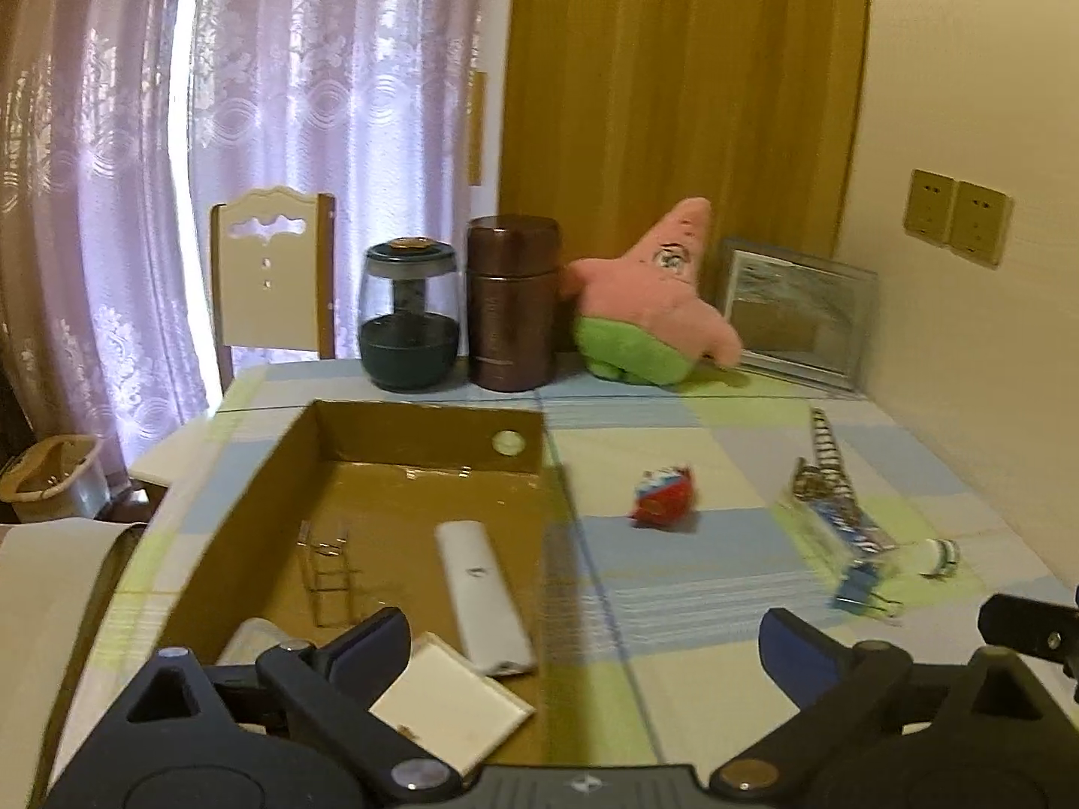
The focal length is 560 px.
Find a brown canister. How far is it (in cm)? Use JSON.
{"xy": [511, 269], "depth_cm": 57.6}
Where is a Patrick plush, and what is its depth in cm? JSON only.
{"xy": [645, 327], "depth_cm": 61.4}
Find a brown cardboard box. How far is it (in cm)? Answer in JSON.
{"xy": [377, 476], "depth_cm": 47.9}
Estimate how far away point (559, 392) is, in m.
0.649
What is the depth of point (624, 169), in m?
0.625
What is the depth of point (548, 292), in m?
0.611
